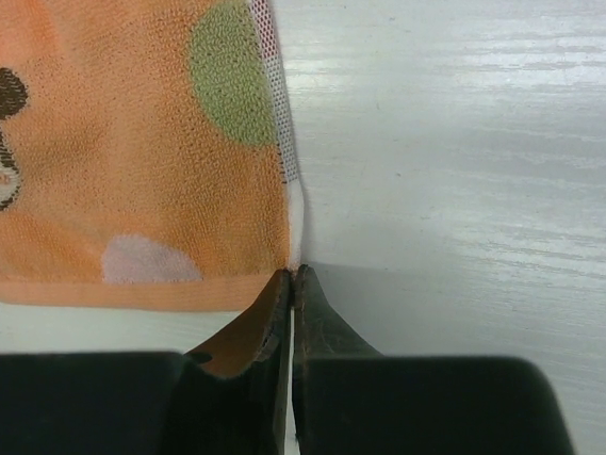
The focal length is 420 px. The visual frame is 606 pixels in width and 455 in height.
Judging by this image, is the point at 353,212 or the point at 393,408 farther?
the point at 353,212

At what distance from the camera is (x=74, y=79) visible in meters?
0.140

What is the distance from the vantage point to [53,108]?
5.68 inches

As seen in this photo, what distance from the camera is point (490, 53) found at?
11.9 cm

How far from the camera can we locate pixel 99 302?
0.163 m

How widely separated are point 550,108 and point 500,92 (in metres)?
0.015

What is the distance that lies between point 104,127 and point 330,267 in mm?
90

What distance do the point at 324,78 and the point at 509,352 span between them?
0.355 ft

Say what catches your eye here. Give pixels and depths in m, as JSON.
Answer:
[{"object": "towel", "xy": [129, 127], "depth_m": 0.140}]

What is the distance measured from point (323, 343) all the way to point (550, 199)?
0.289 ft

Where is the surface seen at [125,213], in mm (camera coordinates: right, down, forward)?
(-62, -5, 148)

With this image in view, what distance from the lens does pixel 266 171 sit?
0.135 meters

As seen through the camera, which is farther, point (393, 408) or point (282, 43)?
point (282, 43)

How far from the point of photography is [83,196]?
15.0cm

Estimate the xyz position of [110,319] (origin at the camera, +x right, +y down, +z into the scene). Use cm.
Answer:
(-7.5, 3.6, 16.5)

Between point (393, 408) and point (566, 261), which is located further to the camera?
point (566, 261)

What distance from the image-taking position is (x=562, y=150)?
0.121 metres

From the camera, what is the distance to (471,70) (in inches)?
4.77
